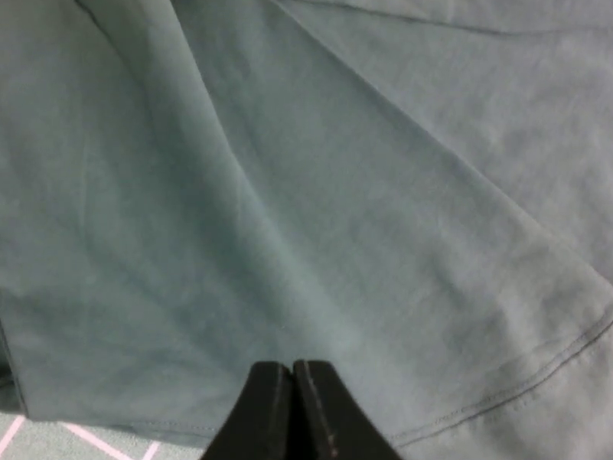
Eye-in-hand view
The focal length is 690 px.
The camera is separated from point column 396, row 242 by 0.283 m.
Point column 246, row 191 lies at roughly 0.263 m from the camera.
Point column 174, row 304 lies at roughly 0.264 m from the camera.
